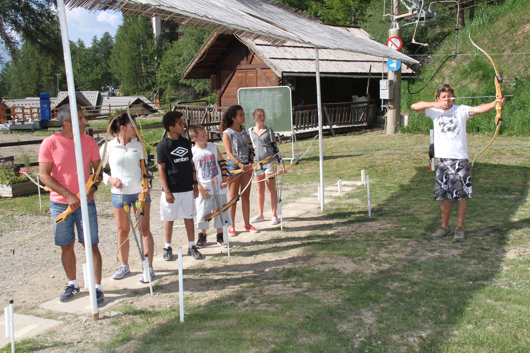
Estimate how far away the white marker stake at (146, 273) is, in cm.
387.3
